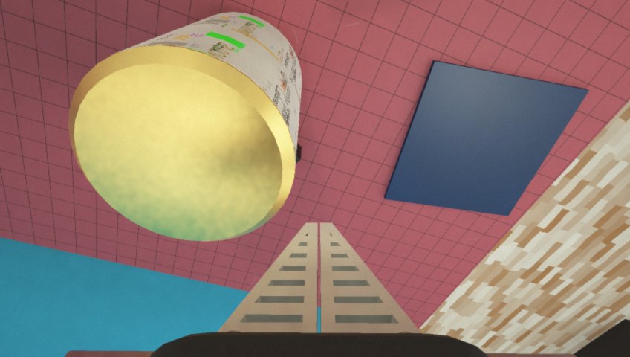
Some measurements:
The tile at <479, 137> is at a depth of 8.5 inches.
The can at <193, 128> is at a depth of 3.8 inches.
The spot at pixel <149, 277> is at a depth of 18.0 inches.
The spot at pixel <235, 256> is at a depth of 11.0 inches.
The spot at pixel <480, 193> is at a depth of 9.5 inches.
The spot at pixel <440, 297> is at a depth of 12.4 inches.
